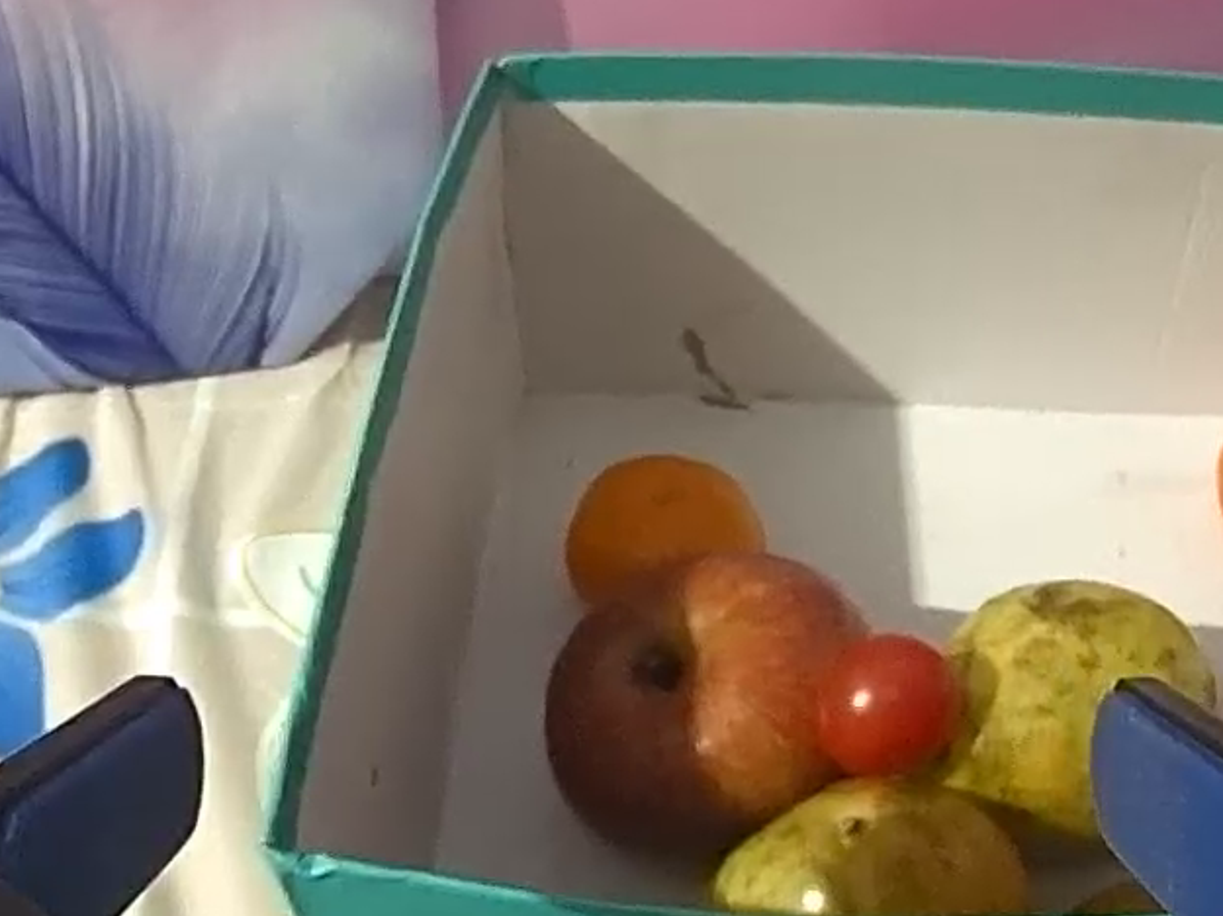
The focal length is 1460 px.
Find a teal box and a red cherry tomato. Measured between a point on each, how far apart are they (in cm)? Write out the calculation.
Teal box: pixel (967, 312), depth ≈ 37.1 cm
Red cherry tomato: pixel (891, 701), depth ≈ 24.8 cm
Difference in the image plane ≈ 8.1 cm
Depth difference = 37.1 - 24.8 = 12.3 cm
Distance = sqrt(difference in the image plane^2 + depth difference^2) = sqrt(8.1^2 + 12.3^2) = 14.7 cm
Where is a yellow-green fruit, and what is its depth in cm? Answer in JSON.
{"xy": [1043, 656], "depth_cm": 26.2}
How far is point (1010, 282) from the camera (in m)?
0.363
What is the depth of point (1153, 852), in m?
0.117
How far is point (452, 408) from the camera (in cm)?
31.4
